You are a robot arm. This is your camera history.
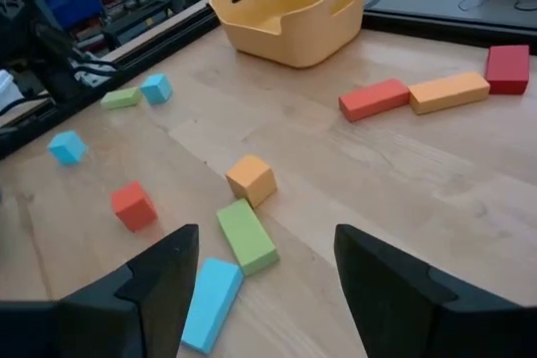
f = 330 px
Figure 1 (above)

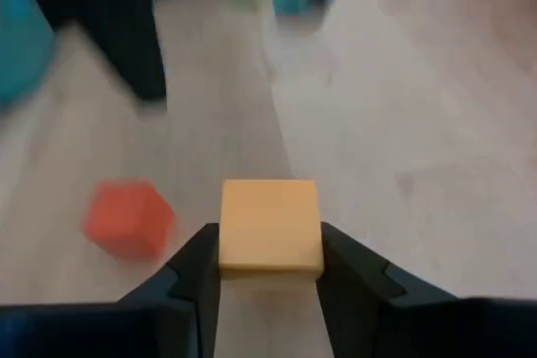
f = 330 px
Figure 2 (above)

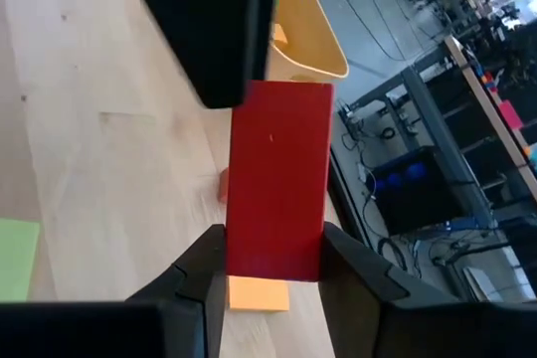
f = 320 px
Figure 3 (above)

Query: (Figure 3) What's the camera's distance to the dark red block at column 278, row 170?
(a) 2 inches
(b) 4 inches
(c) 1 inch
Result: (b)
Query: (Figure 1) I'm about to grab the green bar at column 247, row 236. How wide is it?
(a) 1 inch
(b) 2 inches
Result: (a)
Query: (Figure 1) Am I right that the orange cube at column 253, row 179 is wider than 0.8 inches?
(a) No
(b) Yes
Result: (b)
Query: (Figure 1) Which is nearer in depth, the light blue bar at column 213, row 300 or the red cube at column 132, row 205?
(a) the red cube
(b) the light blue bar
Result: (b)
